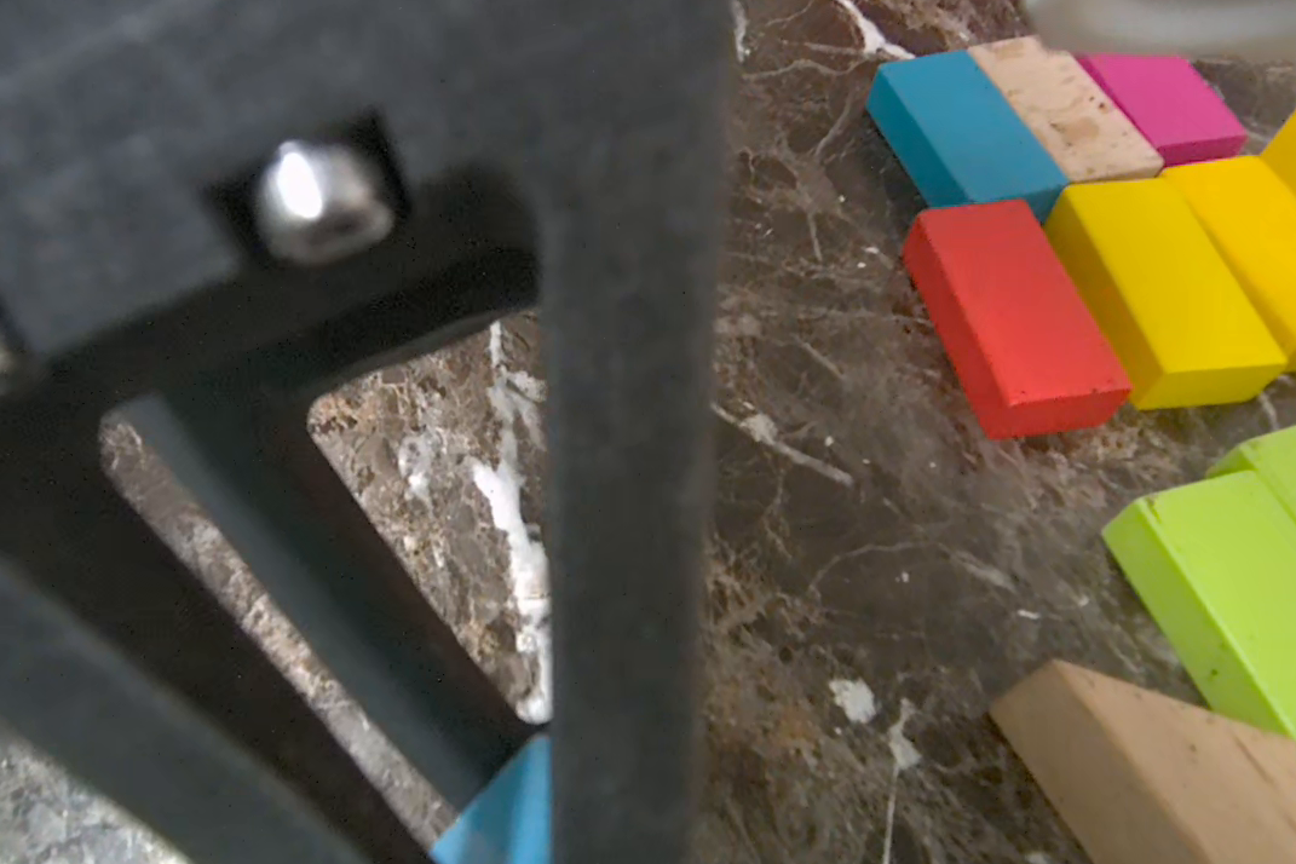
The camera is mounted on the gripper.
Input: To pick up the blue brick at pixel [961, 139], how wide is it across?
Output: About 3.5 cm
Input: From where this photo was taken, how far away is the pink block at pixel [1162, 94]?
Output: About 24.2 cm
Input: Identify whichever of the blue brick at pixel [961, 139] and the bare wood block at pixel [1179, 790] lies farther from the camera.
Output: The blue brick
